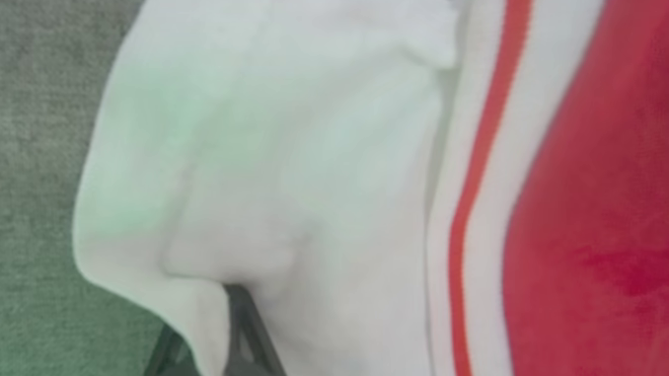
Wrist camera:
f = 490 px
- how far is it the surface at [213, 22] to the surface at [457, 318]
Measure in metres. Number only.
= 0.071
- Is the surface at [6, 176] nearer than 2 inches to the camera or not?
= no
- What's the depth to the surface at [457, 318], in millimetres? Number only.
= 100
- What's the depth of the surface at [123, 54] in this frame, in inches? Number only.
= 3.0
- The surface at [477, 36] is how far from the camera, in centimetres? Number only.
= 9.5
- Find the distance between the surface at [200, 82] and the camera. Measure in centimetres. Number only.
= 7.8
